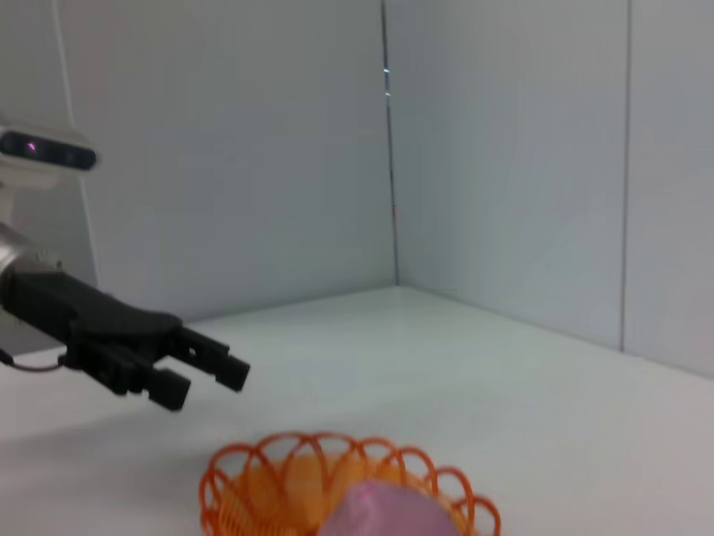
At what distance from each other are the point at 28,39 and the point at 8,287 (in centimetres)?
45.3

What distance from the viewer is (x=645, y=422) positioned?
0.471 metres

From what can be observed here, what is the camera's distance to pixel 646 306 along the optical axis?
0.582 meters

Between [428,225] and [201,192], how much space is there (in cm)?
28.2

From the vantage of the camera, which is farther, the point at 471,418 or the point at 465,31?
the point at 465,31

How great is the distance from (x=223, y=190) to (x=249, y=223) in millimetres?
52

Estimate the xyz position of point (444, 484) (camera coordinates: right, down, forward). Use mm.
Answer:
(48, 128, 405)

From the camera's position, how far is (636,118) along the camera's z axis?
56.2 centimetres

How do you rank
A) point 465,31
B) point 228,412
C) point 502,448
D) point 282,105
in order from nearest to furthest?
point 502,448, point 228,412, point 465,31, point 282,105

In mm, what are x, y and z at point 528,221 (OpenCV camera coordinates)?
(168, -49, 693)

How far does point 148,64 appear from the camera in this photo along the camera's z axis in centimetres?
76.2

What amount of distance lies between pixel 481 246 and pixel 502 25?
23.4 centimetres

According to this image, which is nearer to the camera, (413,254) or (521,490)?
(521,490)

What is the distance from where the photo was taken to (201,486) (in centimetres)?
33.1

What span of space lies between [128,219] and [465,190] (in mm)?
388

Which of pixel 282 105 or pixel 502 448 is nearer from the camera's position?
pixel 502 448

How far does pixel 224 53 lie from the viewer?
794 millimetres

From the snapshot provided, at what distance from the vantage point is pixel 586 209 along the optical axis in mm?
624

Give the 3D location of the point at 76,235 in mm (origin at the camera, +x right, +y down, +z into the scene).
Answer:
(-334, -41, 792)

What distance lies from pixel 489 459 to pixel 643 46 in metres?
0.351

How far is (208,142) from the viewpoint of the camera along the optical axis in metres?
0.802

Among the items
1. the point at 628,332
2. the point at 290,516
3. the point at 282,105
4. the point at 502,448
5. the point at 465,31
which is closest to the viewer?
the point at 290,516

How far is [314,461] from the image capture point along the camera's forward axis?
38.5cm
